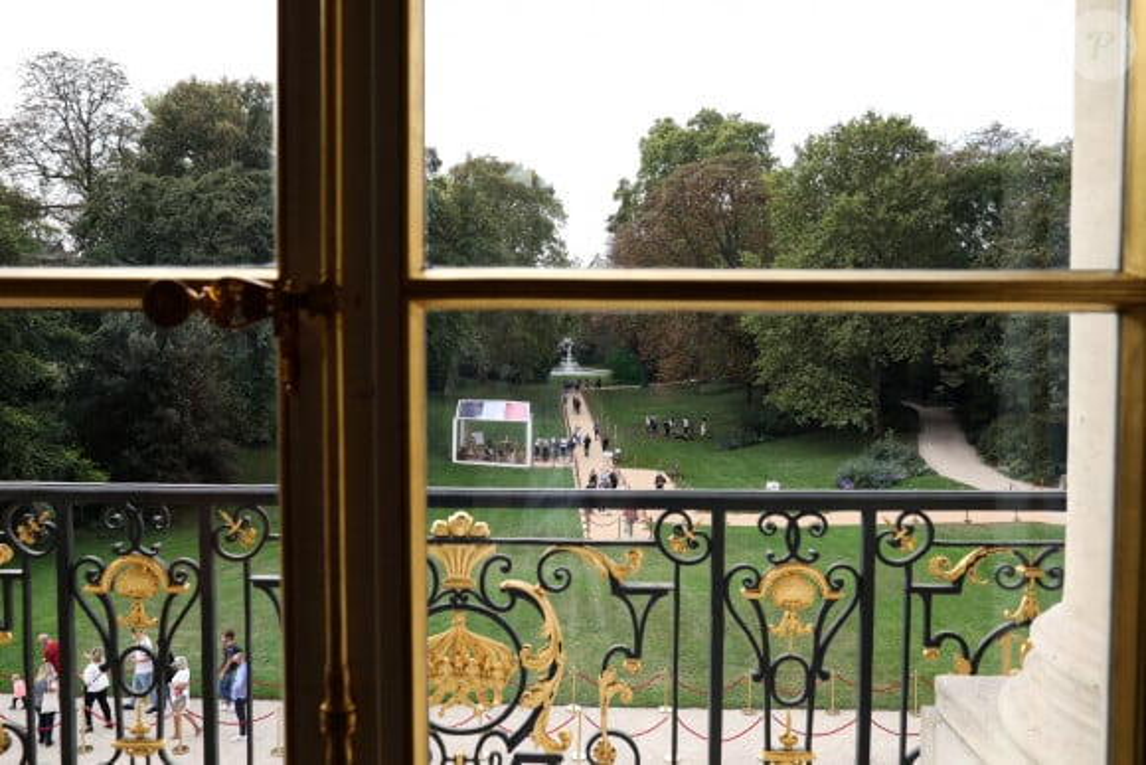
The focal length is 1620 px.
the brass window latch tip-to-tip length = 0.5 feet
